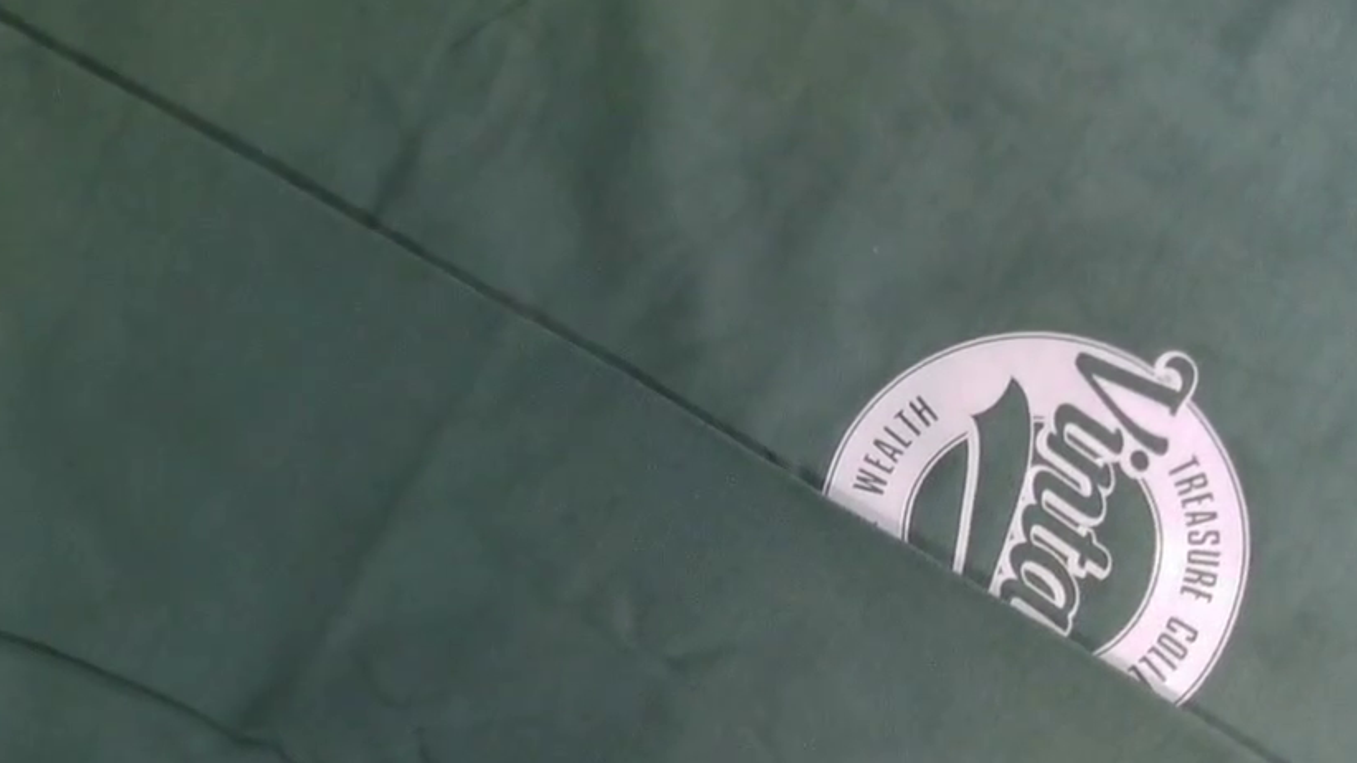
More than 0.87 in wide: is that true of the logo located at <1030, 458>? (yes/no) Yes.
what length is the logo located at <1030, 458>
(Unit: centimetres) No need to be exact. 8 cm.
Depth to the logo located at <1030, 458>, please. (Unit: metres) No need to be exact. 0.30 m.
